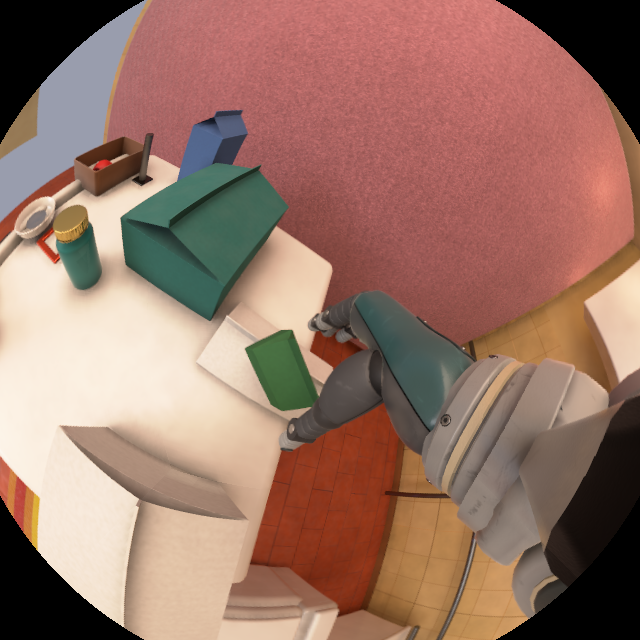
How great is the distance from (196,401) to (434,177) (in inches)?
37.61

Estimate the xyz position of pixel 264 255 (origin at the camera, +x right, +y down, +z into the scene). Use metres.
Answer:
(-0.125, -0.146, 0.472)

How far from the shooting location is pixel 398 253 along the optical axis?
0.92m

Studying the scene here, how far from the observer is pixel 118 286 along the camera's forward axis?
0.828 ft

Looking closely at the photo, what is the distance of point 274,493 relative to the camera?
0.92m

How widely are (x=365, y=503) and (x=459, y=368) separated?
1723 millimetres

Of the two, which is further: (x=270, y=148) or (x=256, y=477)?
(x=270, y=148)

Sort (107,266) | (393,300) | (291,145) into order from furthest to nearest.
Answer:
(291,145) → (107,266) → (393,300)

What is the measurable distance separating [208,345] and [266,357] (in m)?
0.12

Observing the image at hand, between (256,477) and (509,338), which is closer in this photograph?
(256,477)

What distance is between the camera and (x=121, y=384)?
21.0cm

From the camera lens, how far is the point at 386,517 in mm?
1182

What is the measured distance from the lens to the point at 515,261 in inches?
29.23

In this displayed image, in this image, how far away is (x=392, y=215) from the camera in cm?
79.4

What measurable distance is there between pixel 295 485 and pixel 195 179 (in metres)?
1.40

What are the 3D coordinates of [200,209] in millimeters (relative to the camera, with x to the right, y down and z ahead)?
(-162, -150, 242)

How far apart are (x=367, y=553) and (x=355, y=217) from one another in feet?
7.14

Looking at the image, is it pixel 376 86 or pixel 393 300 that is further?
pixel 376 86

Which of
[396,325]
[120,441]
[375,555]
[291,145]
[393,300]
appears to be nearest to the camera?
[396,325]

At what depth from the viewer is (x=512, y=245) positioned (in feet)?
2.28

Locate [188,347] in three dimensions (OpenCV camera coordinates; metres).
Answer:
(-0.204, 0.043, 0.298)

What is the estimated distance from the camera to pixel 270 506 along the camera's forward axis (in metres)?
0.87

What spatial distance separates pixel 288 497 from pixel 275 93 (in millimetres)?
1877
